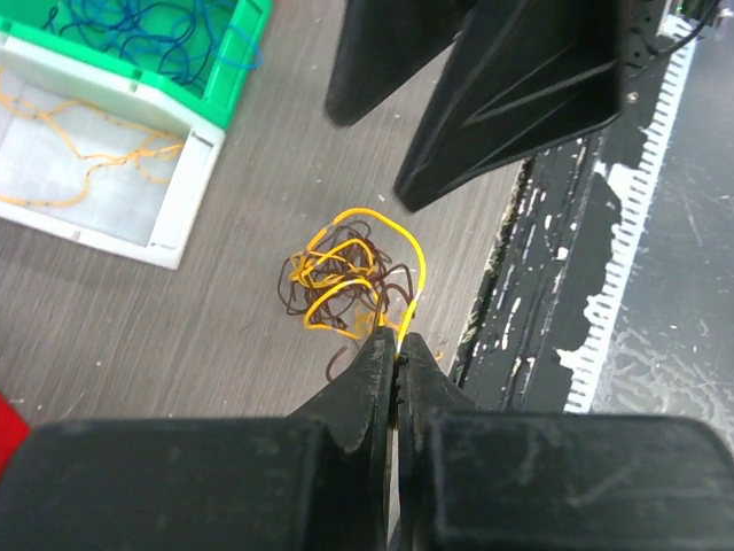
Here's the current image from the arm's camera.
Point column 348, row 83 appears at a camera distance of 20cm.
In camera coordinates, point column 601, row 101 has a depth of 16cm.
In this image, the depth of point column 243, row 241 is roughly 44cm.
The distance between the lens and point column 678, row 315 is 47cm.
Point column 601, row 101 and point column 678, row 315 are 40cm apart.
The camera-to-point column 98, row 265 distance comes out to 43cm.
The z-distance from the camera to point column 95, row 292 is 43cm.
